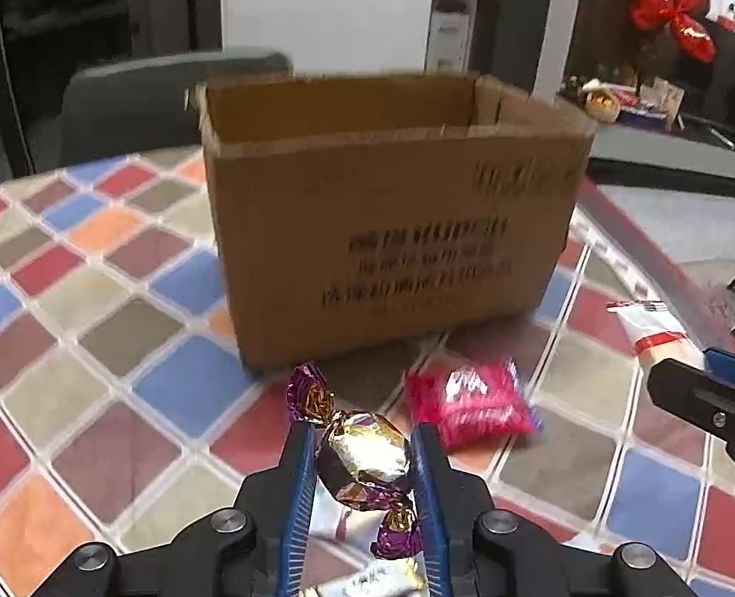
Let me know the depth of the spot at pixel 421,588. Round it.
19 cm
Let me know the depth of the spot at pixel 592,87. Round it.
188 cm
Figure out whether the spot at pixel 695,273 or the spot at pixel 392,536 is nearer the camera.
The spot at pixel 392,536
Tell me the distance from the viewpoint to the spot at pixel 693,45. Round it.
166 cm
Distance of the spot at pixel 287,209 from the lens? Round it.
22 cm
